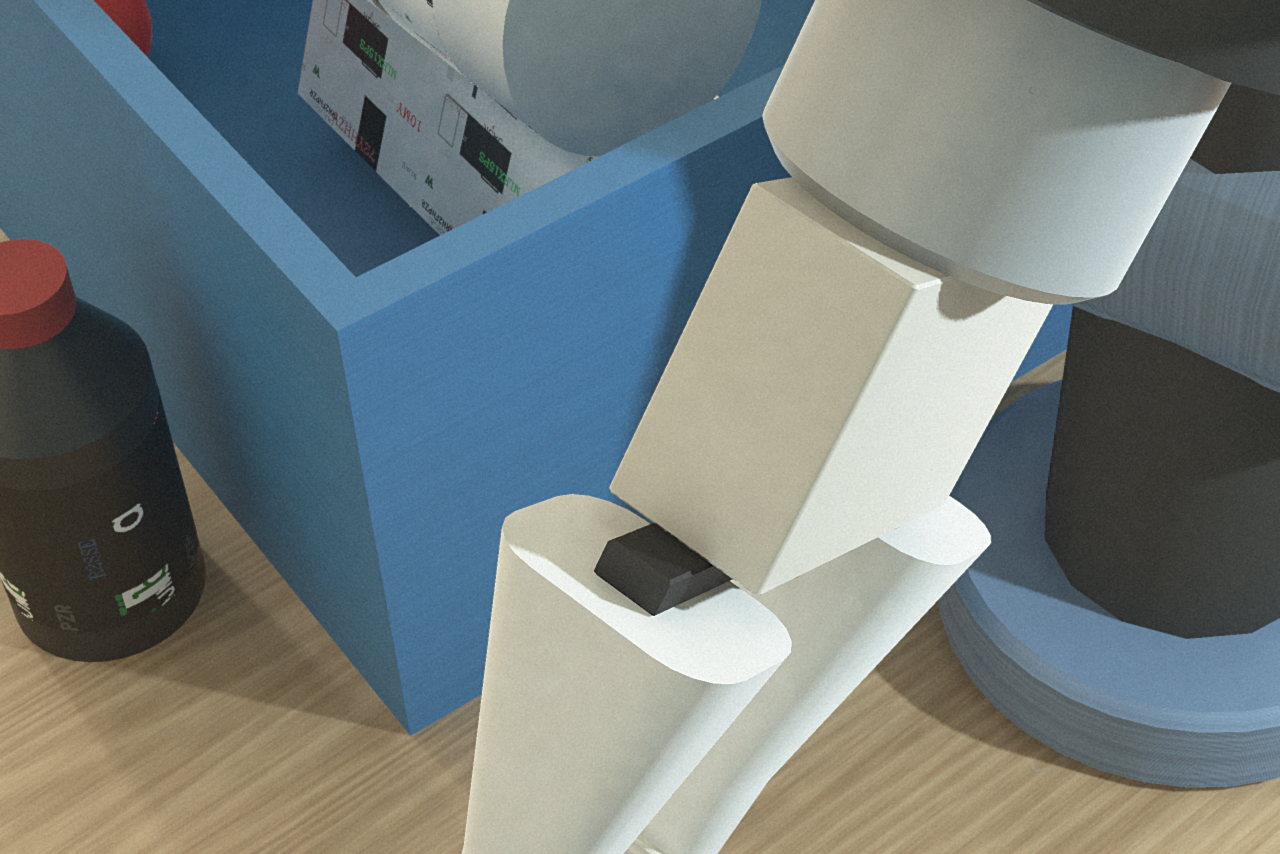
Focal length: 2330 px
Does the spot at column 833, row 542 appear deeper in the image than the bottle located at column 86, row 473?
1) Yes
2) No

2)

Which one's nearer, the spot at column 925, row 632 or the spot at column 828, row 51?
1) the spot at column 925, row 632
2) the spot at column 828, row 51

2)

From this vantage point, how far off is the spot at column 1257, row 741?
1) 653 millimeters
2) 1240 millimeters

1)

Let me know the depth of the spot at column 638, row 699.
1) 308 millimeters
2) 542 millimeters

1)

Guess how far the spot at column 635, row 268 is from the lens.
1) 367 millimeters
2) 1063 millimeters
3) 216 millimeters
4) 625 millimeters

4)

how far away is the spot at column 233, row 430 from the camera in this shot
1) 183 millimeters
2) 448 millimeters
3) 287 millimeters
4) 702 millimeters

4)

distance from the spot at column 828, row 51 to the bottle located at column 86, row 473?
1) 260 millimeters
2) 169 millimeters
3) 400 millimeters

3)

